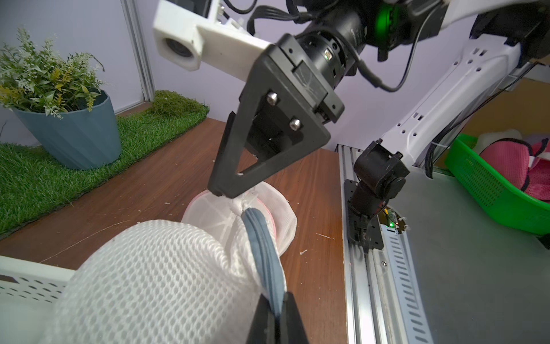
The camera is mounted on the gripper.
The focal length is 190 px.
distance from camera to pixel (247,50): 139 millimetres
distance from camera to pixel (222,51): 147 millimetres
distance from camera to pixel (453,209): 519 millimetres
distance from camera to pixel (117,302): 96 millimetres
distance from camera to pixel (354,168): 392 millimetres
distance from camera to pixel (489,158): 514 millimetres
